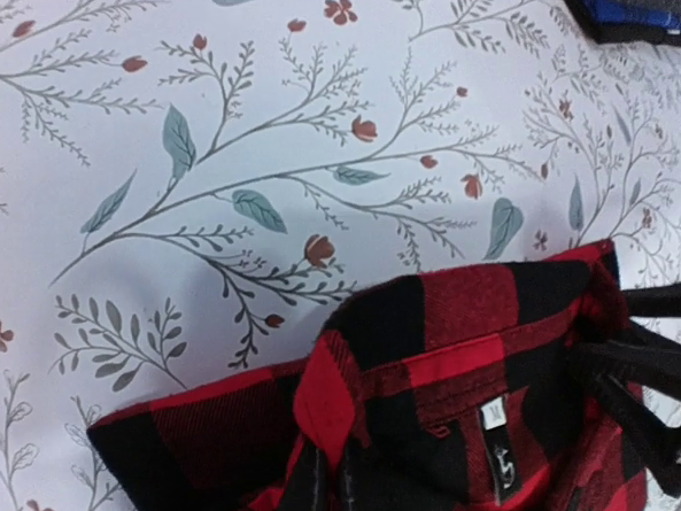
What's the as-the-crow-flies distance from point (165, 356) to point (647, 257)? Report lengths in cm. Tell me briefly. The distance of point (165, 356) from point (647, 257) is about 29.3 centimetres.
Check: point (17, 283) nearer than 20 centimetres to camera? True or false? true
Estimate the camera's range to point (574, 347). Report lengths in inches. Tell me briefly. Measured from the camera, point (574, 347) is 5.3 inches away.
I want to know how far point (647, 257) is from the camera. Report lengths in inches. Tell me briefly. In this image, the depth of point (647, 257) is roughly 8.5 inches.
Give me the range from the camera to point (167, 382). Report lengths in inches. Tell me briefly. Seen from the camera, point (167, 382) lies at a depth of 4.9 inches.
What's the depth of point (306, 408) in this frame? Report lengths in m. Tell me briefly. In camera coordinates, point (306, 408) has a depth of 0.087 metres.
